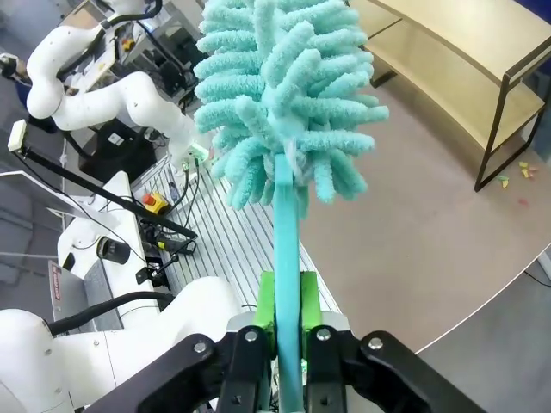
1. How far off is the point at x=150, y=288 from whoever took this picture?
It's 950 mm away.
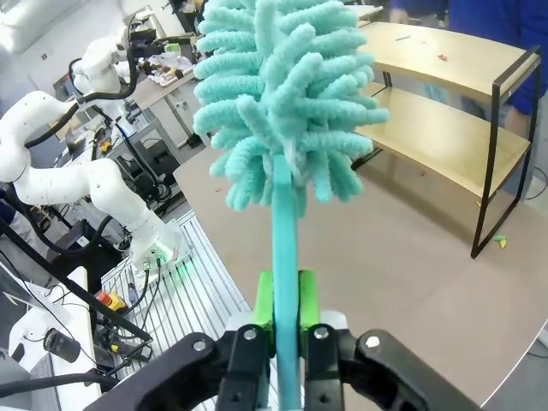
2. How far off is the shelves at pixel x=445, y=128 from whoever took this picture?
It's 527 mm away.
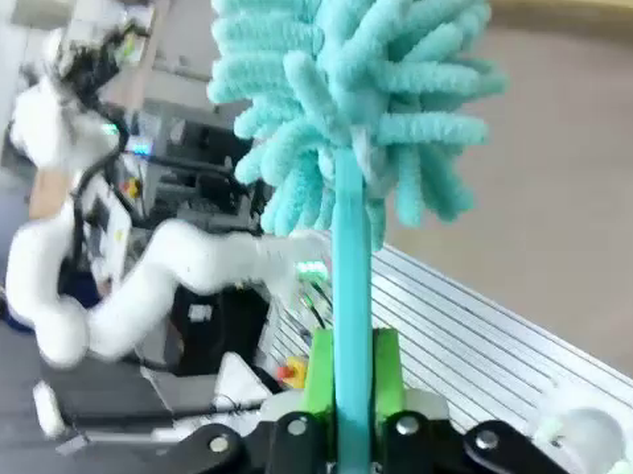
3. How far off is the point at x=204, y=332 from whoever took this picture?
It's 2485 mm away.
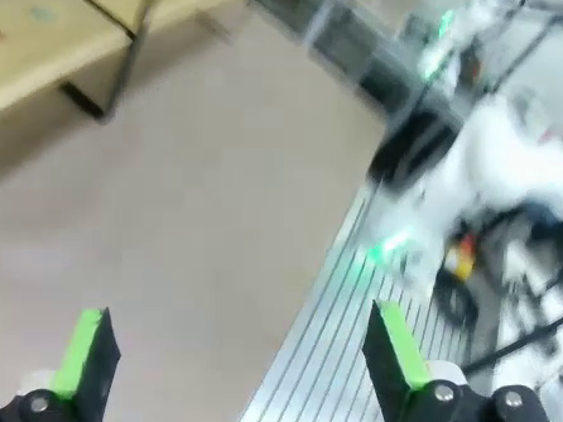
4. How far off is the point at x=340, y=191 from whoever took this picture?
It's 855 mm away.
